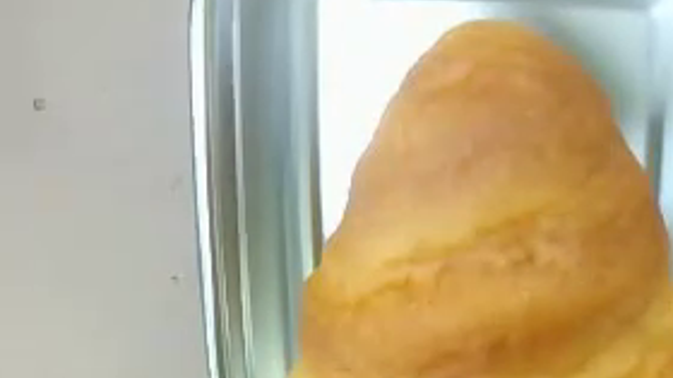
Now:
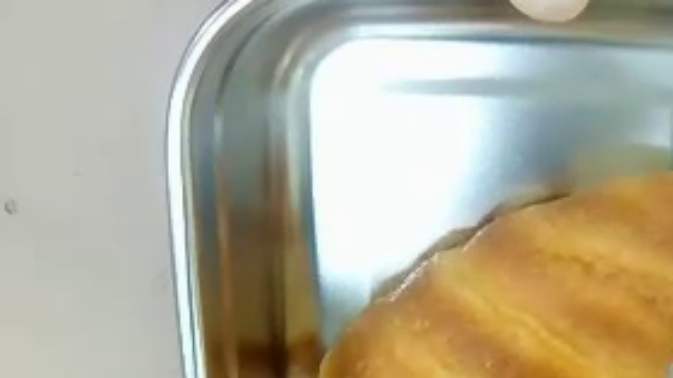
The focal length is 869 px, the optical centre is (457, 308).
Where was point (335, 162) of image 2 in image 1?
[342, 61]
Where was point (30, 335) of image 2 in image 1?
[51, 232]
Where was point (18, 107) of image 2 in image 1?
[51, 16]
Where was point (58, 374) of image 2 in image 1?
[77, 270]
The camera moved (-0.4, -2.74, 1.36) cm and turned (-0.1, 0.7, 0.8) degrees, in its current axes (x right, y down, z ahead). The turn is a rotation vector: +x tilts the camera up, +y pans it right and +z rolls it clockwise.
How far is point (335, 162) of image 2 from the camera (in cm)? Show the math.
In image 1: (342, 61)
Lens distortion: too large to triangulate
Estimated depth ≈ 18.9 cm
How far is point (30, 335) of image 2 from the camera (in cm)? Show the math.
In image 1: (51, 232)
Lens distortion: too large to triangulate
Estimated depth ≈ 21.0 cm
